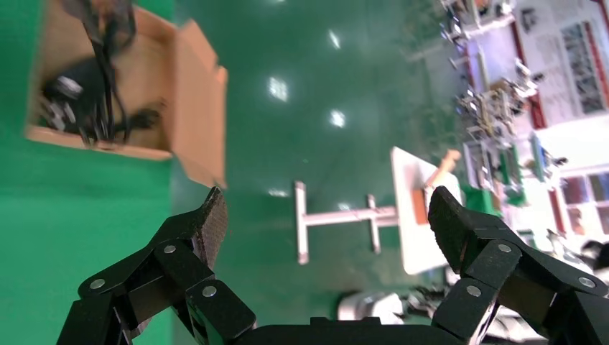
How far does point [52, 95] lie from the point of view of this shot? 18.1 inches.
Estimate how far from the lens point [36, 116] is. 17.5 inches.
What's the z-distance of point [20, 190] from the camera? 16.5 inches.
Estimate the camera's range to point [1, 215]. 15.8 inches.
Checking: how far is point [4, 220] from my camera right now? 15.9 inches.
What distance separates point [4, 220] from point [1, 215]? 0.3 inches.
